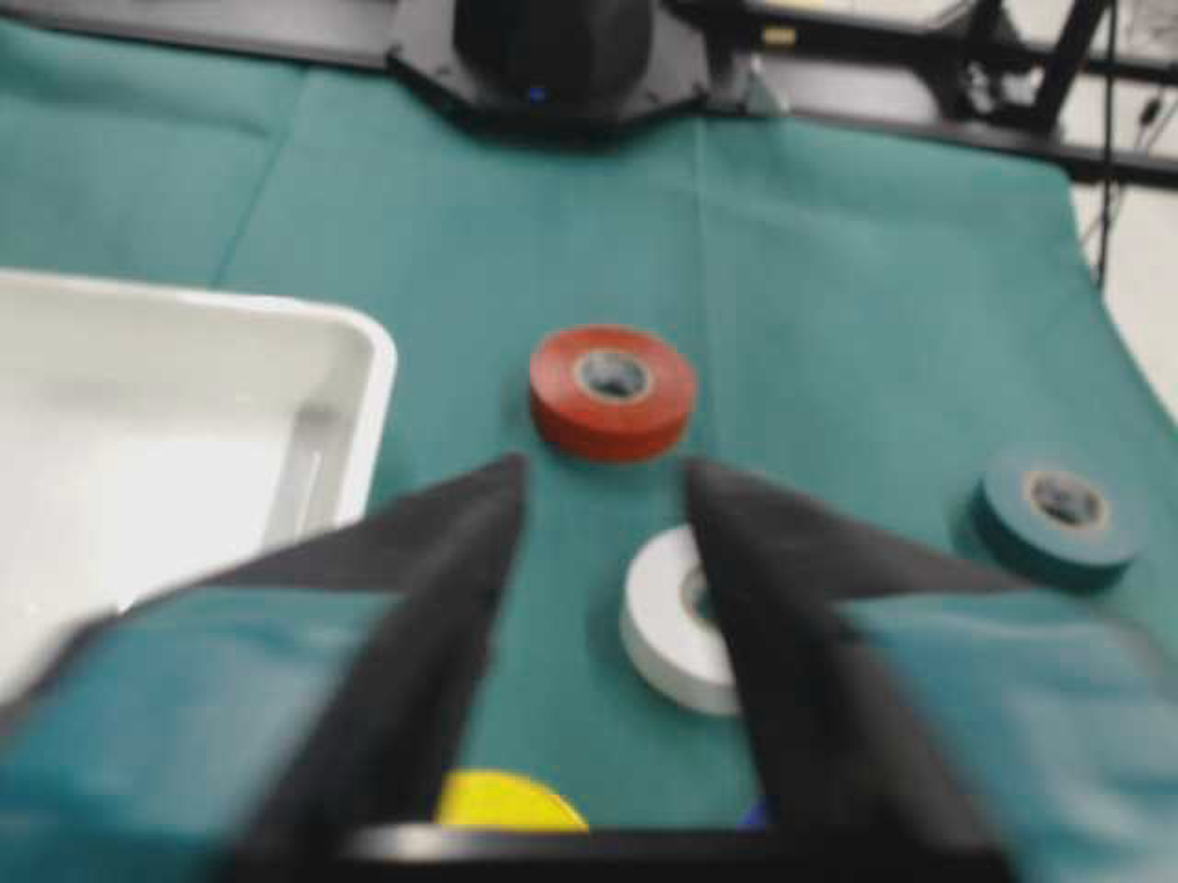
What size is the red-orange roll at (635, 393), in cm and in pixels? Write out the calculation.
Actual size ≈ 7.1 cm
Edges: (531, 393), (694, 393)
Apparent size = 694 − 531 = 163 px
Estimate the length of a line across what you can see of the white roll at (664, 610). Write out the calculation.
Actual size ≈ 6.5 cm
Edges: (645, 544), (693, 708)
Apparent size = √((693 − 645)² + (708 − 544)²) = 171 px
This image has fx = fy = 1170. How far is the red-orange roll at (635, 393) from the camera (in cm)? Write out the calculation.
Depth = focal length × actual size / apparent size = 1170 × 7.1 / 163 = 51.0 cm
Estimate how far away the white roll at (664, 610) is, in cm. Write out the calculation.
Depth = focal length × actual size / apparent size = 1170 × 6.5 / 171 = 44.5 cm
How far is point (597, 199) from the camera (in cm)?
66.4
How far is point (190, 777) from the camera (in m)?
0.091
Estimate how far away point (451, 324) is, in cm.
56.1
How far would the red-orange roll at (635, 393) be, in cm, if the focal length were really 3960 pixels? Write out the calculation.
Depth = focal length × actual size / apparent size = 3960 × 7.1 / 163 = 172.5 cm
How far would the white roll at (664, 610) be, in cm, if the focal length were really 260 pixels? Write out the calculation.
Depth = focal length × actual size / apparent size = 260 × 6.5 / 171 = 9.9 cm
